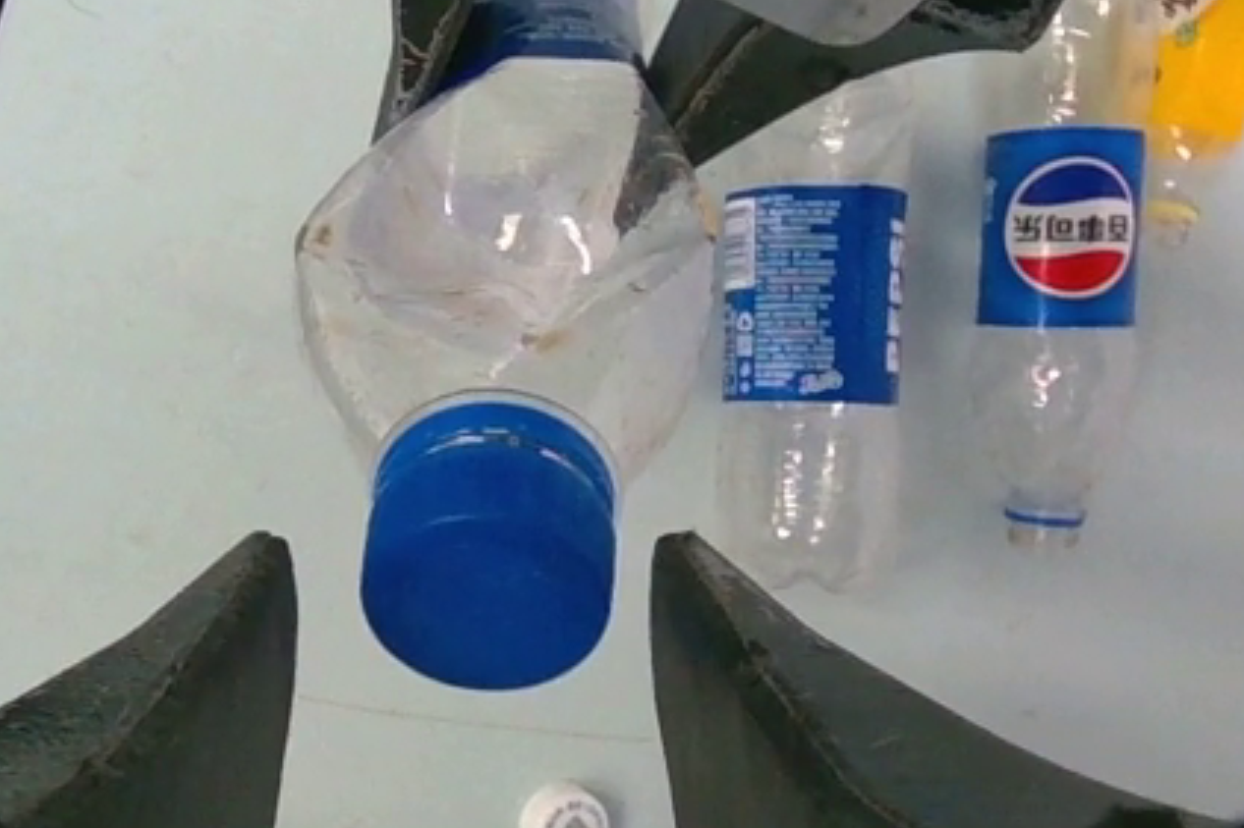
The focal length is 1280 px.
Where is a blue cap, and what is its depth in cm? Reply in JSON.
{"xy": [487, 549], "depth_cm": 14.5}
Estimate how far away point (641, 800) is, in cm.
46.7
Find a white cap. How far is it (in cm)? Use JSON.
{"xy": [567, 826], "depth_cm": 44.6}
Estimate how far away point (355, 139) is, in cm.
42.0
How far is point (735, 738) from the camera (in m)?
0.095
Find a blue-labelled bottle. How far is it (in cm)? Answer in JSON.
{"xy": [815, 325], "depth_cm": 43.3}
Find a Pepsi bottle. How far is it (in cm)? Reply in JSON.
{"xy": [1068, 284], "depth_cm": 48.2}
